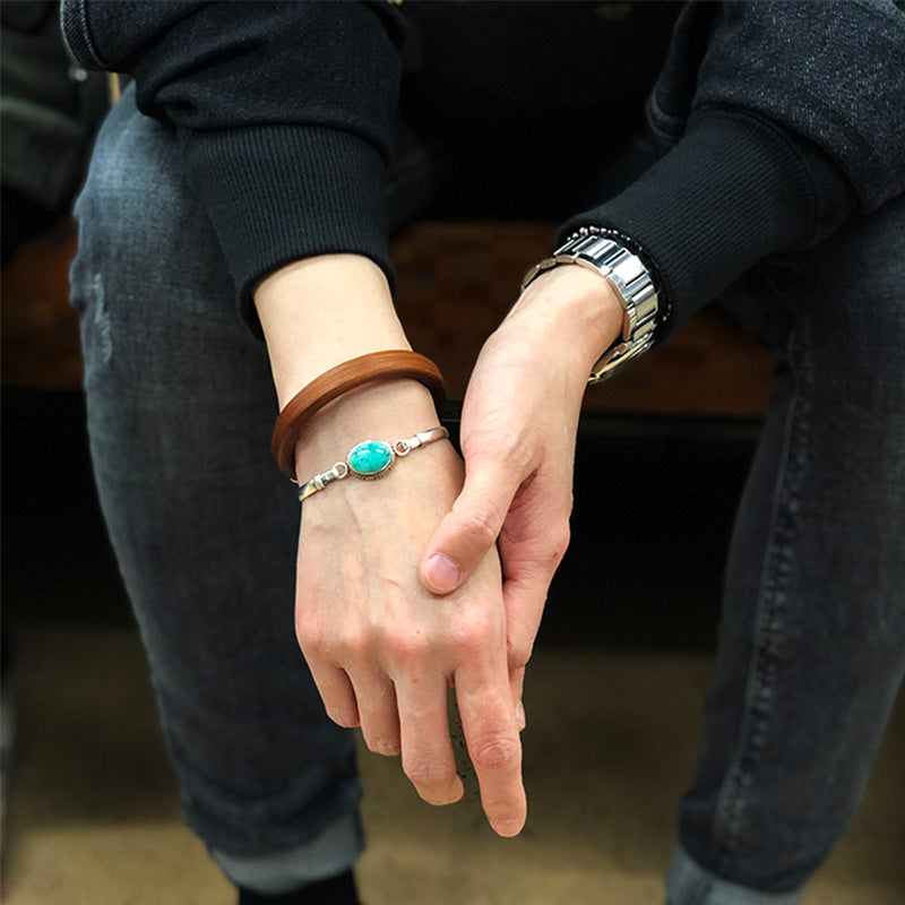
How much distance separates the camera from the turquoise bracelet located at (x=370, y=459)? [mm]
~578 mm
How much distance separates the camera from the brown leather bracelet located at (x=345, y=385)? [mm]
~583 mm
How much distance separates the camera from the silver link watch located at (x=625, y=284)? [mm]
~617 mm
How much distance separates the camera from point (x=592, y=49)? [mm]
~747 mm
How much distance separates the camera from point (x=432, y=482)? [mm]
~584 mm
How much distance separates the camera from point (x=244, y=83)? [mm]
~618 mm
